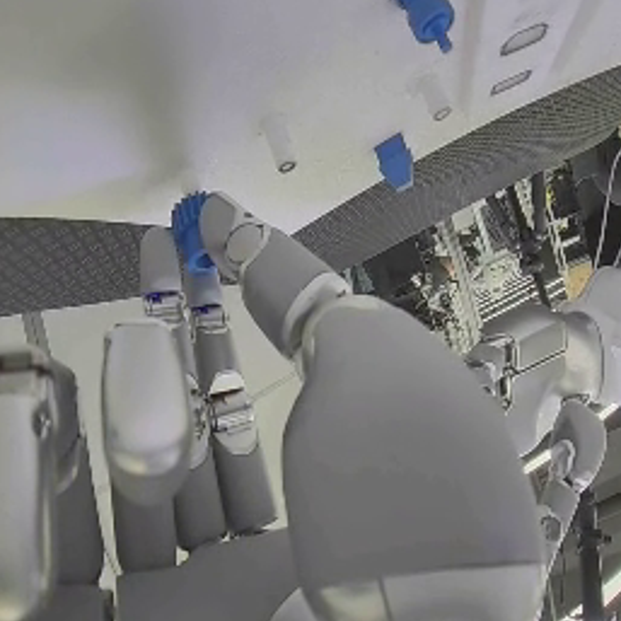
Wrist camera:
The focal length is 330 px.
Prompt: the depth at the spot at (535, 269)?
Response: ~64.1 cm.

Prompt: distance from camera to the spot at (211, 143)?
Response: ~12.4 cm.

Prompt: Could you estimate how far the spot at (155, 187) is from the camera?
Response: ~13.2 cm.

